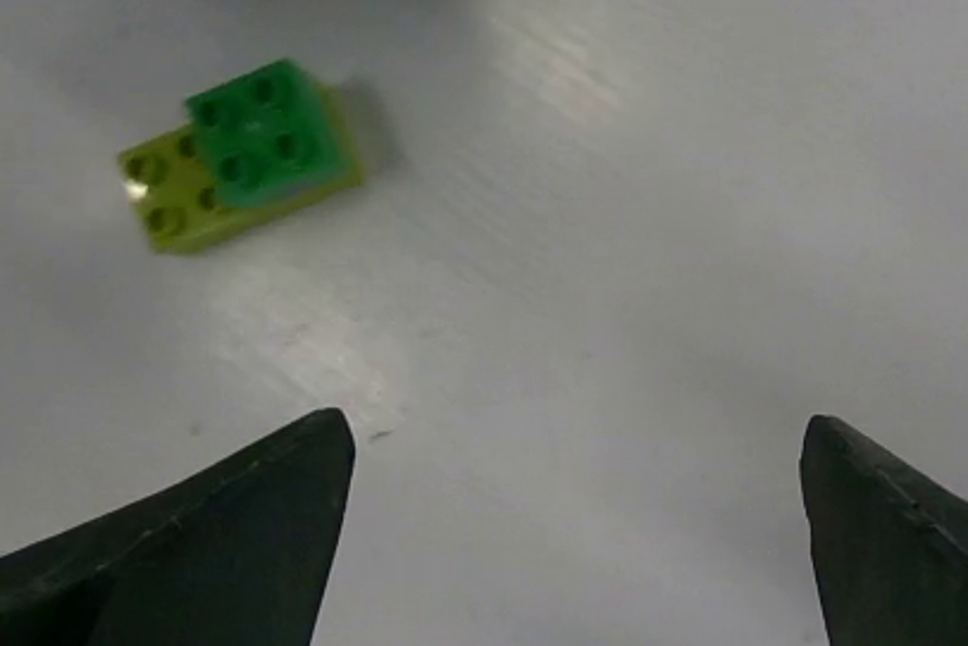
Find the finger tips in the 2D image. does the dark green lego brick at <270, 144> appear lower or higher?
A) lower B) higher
B
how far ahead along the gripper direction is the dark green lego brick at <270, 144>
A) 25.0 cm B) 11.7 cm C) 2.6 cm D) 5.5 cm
B
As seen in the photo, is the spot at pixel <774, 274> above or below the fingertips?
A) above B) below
A
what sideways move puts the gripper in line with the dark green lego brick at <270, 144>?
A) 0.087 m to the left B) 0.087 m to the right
A
